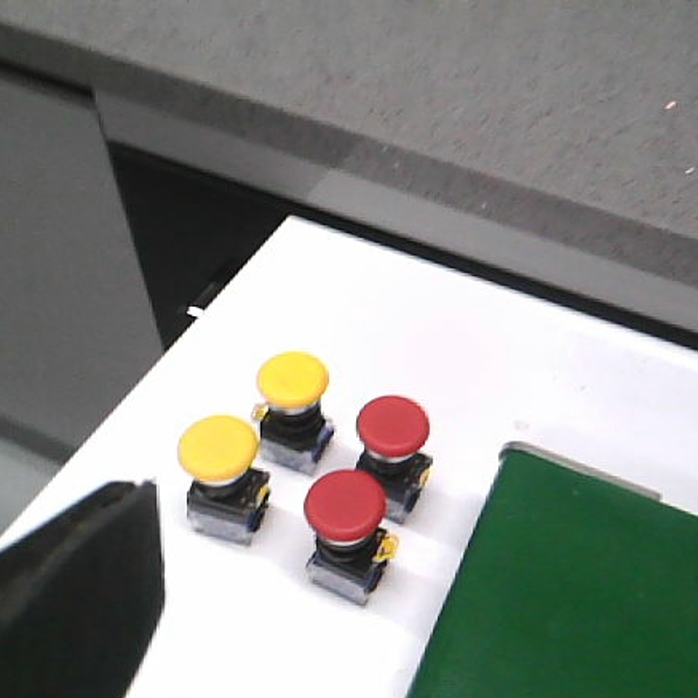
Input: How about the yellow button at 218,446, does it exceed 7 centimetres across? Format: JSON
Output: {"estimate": false}
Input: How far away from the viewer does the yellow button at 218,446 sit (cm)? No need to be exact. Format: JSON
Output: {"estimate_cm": 38}
